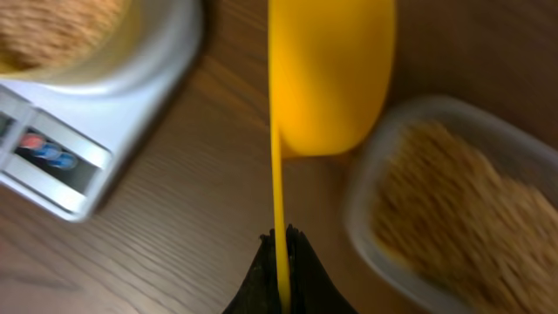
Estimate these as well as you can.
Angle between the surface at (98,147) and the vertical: 85 deg
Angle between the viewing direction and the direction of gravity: 8 deg
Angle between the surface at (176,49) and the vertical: 21 deg
